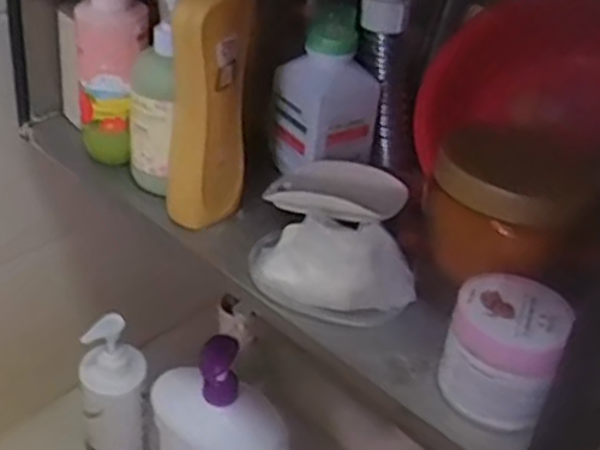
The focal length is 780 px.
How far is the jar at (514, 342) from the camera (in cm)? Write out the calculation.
Endpoints: (524, 277), (476, 422)
Actual size ~ 9.6 cm
Size in the image = sqrt((524 - 476)**2 + (422 - 277)**2) = 153 px
Depth = focal length * actual size / size in the image = 780 * 9.6 / 153 = 48.9 cm
